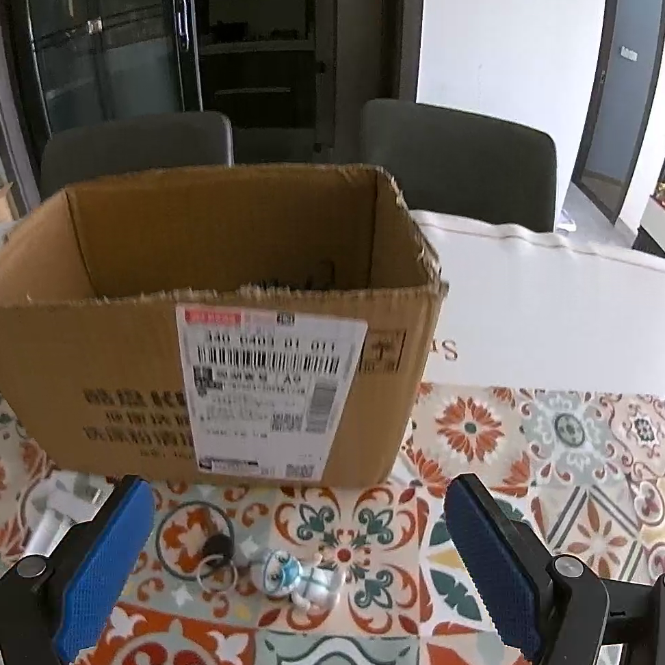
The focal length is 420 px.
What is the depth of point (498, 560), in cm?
7.8
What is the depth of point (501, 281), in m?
0.424
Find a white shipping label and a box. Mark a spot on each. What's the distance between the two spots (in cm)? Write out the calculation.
White shipping label: at (267, 380), depth ~ 18.6 cm
Box: at (199, 297), depth ~ 15.4 cm
Gap across the image ~ 4.0 cm
Depth gap = 18.6 - 15.4 = 3.2 cm
Total distance = sqrt(gap across the image**2 + depth gap**2) = sqrt(4.0**2 + 3.2**2) = 5.1 cm
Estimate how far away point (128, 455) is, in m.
0.238
